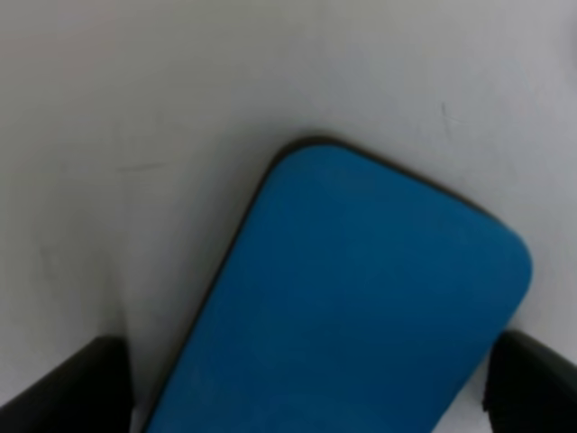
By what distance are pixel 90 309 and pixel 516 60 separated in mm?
98

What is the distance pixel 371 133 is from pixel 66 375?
0.239ft

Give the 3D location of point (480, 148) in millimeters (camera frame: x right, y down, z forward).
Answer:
(37, -14, 109)

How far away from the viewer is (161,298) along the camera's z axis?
11.3 centimetres

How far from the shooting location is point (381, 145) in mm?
109

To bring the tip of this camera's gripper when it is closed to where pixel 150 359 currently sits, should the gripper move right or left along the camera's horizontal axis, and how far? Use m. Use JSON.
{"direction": "left", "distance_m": 0.034}

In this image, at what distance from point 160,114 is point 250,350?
0.05 meters

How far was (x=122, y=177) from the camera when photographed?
0.352 ft

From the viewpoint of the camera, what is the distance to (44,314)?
0.11 m

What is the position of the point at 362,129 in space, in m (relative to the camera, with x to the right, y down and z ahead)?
(0.014, -0.018, 0.108)

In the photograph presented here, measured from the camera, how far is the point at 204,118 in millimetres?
108

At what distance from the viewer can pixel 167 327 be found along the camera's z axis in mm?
115

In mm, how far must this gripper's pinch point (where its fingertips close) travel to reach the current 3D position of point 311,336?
19

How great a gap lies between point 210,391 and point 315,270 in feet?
0.11

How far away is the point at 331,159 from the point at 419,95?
0.074 feet

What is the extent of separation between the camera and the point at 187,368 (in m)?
0.11

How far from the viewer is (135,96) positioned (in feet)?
0.35

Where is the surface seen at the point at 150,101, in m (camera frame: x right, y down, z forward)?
(-0.028, -0.023, 0.106)

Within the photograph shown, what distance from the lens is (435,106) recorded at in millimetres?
107

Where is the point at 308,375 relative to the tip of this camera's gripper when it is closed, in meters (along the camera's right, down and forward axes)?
(0.000, 0.001, -0.016)

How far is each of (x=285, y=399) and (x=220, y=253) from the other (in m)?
0.03
